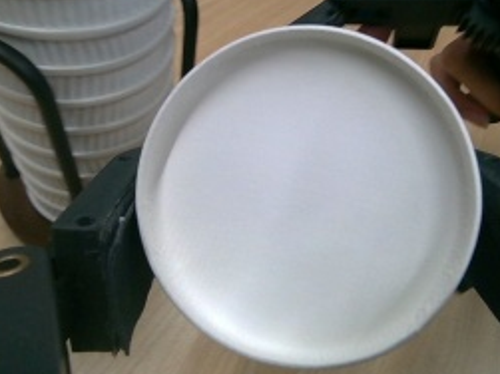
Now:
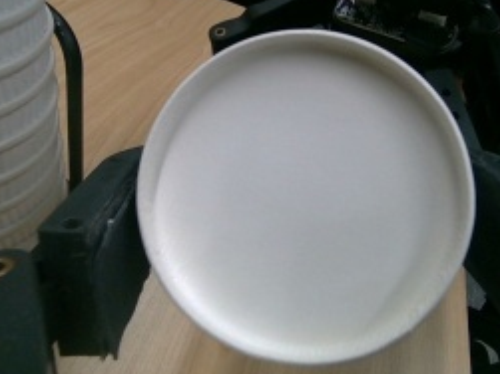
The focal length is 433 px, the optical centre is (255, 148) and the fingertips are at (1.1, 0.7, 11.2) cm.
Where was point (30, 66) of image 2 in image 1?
[153, 20]
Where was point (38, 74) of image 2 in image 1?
[160, 28]
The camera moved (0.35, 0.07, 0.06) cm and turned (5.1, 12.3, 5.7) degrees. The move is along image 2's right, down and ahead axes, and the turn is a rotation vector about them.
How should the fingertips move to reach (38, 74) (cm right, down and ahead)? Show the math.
In image 1: (160, 28)
Lens distortion: small
With the camera's turn undone = (160, 28) rotated by (-5.1, -12.3, -5.7) degrees = (49, 76)
Shift in x = 49 - 38 = 11 px
Pixels from centre = 49 - 255 = -206 px
Depth = (focal length * move right - pixels from centre * move ahead) / shift = (433 * 0.35 - (-206) * 0.06) / 11 = (151.55 - (-12.36)) / 11 = 163.91 / 11 = 14.9 cm
Right of the camera = (x - centre x) * depth / focal length = (38 - 255) * 14.9 / 433 = -7.5 cm
Down from the camera = (y - centre y) * depth / focal length = (74 - 148) * 14.9 / 433 = -2.5 cm
Offset = (right, down, depth) - fingertips = (-7.5, -2.5, 14.9) - (1.1, 0.7, 11.2) = (-8.6, -3.2, 3.7) cm
Would closing now pinch that exact spot? no
